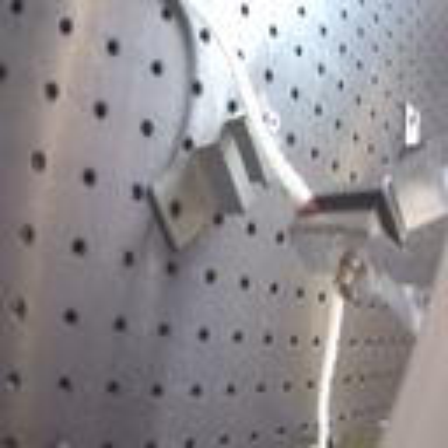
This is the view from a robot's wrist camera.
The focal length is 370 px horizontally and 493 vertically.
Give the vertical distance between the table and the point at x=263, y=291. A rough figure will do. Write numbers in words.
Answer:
zero centimetres
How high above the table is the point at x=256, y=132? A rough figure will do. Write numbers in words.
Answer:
three centimetres
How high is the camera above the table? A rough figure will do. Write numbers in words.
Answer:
seventeen centimetres
